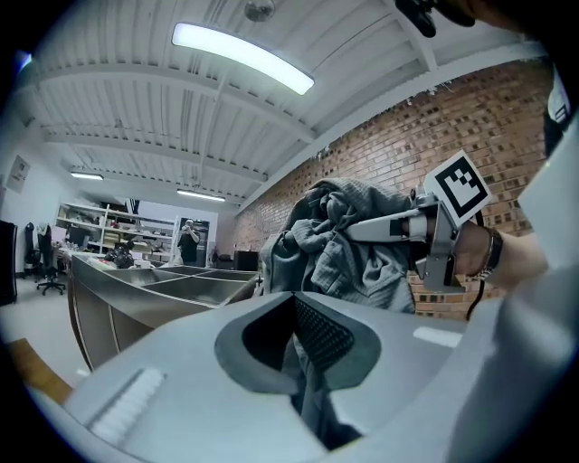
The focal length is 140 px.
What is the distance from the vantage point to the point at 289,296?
96 mm

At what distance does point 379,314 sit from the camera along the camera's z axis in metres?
0.06

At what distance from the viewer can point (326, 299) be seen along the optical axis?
0.09 meters

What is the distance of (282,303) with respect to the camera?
88 millimetres

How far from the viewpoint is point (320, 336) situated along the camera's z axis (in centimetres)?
6.9

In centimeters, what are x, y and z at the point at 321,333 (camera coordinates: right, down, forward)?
(1.8, 6.8, 6.9)

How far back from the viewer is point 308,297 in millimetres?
95

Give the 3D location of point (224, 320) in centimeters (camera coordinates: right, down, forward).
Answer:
(-3.6, 5.3, 6.0)

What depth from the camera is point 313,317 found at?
0.252ft

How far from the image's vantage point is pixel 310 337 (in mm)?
77

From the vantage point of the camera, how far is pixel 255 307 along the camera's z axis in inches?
3.02
